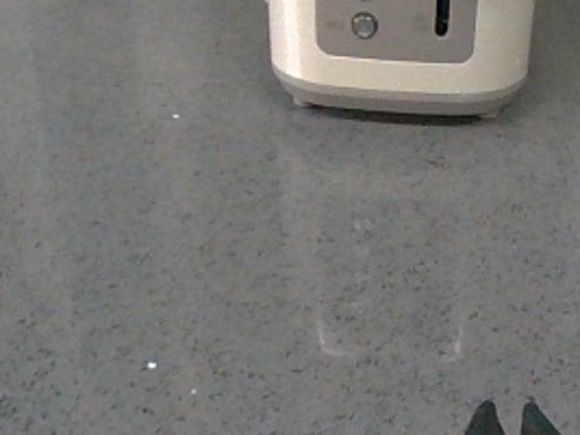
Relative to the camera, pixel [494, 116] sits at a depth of 0.511 m.
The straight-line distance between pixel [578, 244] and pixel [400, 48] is 0.146 m.
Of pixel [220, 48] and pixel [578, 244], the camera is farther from pixel [220, 48].
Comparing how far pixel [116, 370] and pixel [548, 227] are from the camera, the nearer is pixel [116, 370].
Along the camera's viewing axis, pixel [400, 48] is 0.467 m out.
